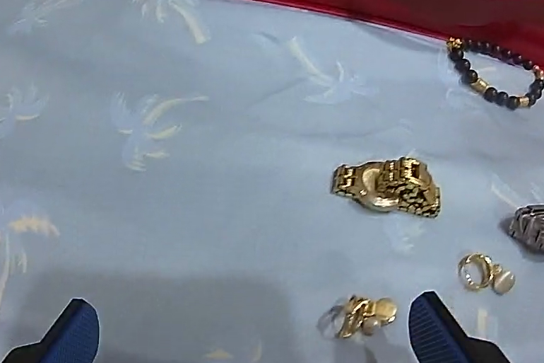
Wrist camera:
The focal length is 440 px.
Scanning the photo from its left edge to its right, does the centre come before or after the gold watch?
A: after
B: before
B
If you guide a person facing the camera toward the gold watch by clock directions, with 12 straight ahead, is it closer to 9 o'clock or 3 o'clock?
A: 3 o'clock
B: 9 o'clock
B
